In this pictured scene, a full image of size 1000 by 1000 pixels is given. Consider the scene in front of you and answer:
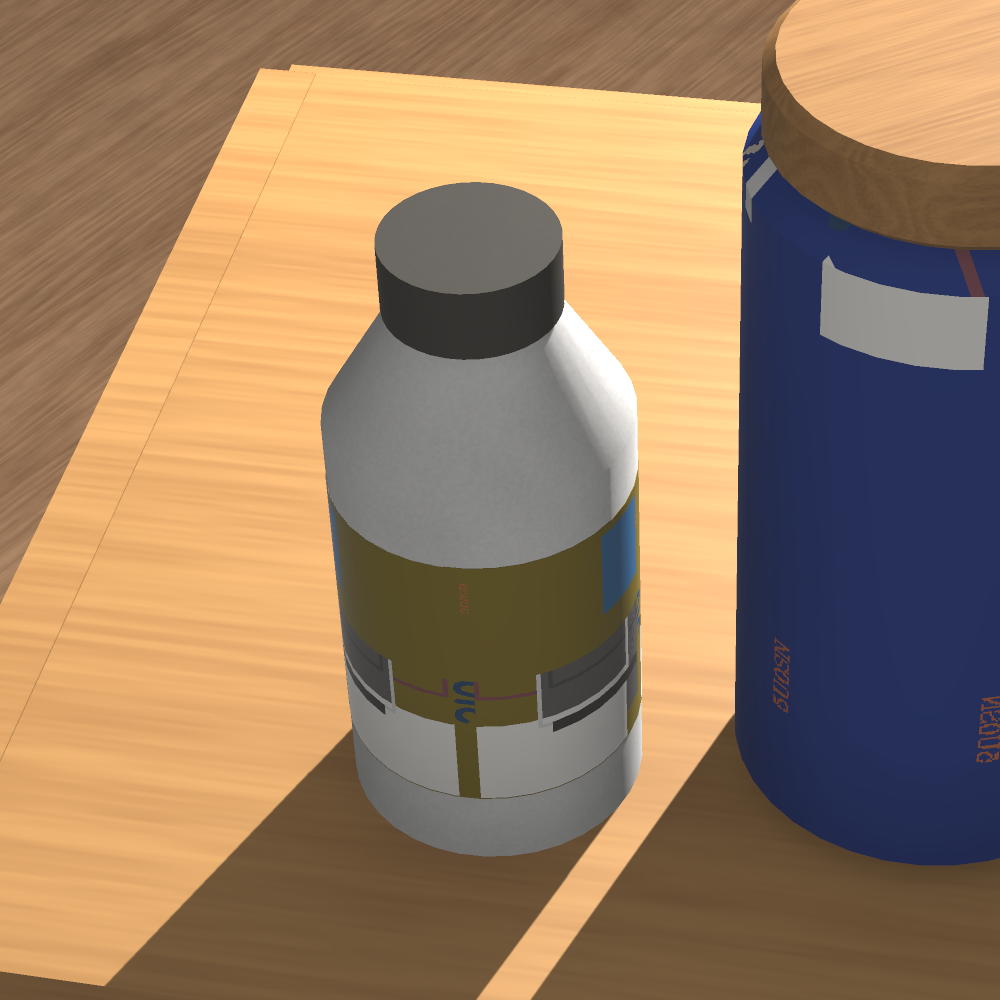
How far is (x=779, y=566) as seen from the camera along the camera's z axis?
50.0 cm

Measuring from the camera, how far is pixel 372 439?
49.0 cm

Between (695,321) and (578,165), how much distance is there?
64 millimetres

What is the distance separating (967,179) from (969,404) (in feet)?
0.129

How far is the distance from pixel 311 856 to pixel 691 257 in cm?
19.0

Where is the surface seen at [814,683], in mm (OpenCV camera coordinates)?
(53, 31, 508)

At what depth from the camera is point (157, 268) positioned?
9.416 ft

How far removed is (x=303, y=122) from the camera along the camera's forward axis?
0.716 m

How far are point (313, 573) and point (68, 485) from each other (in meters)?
0.059

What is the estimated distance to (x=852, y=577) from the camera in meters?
0.487

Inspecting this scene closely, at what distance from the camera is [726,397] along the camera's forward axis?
24.90 inches

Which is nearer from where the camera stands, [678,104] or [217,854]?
[217,854]

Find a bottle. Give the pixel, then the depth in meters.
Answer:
[486, 534], 0.488 meters

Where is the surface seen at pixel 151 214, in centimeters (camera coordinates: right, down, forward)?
(-33.8, -27.7, 293.6)

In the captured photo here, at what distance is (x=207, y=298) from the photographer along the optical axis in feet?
2.181

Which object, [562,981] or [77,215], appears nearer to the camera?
[562,981]

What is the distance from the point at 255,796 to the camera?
552mm
